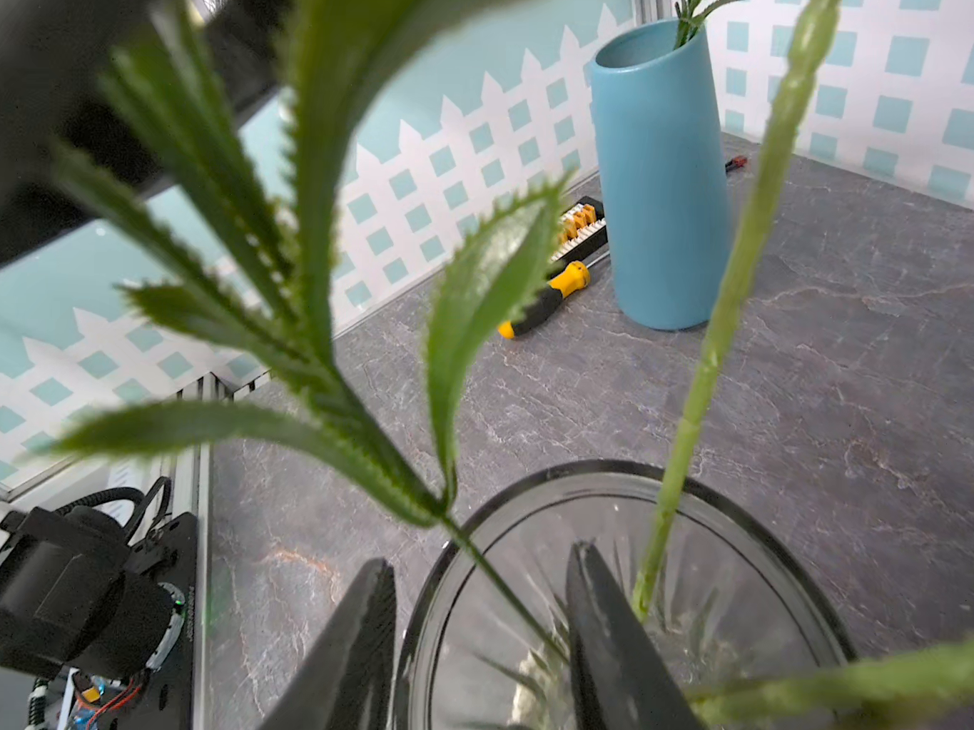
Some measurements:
Relative to the TCP, is the blue vase located at (656, 120) off to the right? Reply YES or NO.
Answer: YES
I'd like the distance from the camera to the blue vase located at (656, 120).
Answer: 0.316 m
Should the gripper go up or down in the onboard camera view so it's aimed squarely at the blue vase located at (656, 120)?
Answer: up
